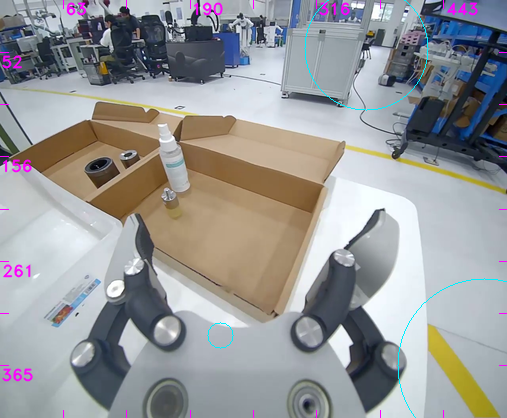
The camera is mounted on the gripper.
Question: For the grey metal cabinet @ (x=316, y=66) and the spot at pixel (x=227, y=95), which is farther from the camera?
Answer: The spot at pixel (x=227, y=95).

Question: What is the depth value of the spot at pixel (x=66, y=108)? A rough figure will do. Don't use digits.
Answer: Nine feet.

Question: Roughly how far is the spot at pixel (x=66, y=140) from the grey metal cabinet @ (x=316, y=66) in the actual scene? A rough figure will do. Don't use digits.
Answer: Ten feet.

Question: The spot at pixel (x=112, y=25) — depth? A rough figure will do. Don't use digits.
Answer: Eleven feet.

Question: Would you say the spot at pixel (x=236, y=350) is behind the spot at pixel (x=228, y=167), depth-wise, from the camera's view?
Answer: Nope.

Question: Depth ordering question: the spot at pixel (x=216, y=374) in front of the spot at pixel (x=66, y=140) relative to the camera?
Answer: Yep.

